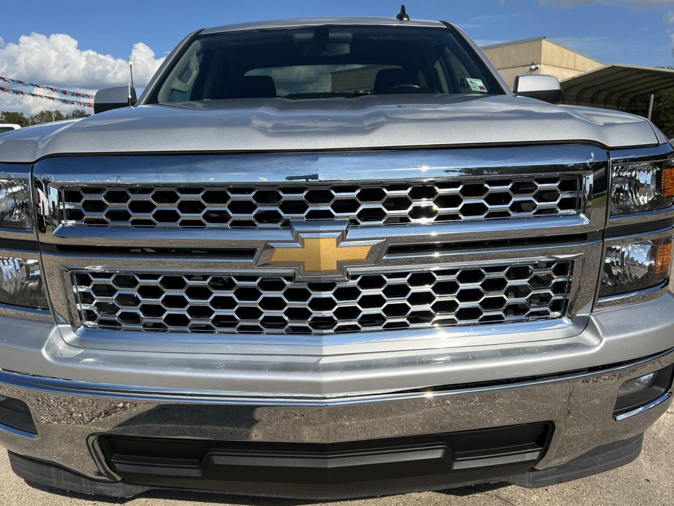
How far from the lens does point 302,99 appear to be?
238 centimetres

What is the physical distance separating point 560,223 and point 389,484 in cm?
88

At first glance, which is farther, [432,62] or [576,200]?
[432,62]

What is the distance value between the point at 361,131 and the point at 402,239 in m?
0.32

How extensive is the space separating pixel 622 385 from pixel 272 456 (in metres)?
1.03

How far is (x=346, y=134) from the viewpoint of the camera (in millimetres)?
1587

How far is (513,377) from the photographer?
1594 mm

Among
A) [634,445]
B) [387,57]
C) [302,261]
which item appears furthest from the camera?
[387,57]

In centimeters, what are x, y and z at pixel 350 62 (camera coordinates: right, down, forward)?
(7, -99, 304)

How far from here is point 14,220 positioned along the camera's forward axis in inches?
67.3

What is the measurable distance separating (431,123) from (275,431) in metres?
0.95

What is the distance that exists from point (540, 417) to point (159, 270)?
3.76ft

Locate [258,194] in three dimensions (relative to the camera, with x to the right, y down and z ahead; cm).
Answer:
(-21, -16, 159)

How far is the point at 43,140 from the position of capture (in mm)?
1722

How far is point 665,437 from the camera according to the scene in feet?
8.77

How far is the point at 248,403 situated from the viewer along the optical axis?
1541 mm

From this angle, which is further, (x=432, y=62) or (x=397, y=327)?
(x=432, y=62)

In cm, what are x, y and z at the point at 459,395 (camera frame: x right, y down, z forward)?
(33, 38, 158)

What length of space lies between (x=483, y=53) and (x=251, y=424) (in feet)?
8.25

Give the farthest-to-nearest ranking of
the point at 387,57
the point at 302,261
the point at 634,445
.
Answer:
the point at 387,57
the point at 634,445
the point at 302,261

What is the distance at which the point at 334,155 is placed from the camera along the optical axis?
1.57 meters

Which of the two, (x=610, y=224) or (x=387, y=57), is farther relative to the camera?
(x=387, y=57)

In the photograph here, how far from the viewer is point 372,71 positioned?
9.82 feet
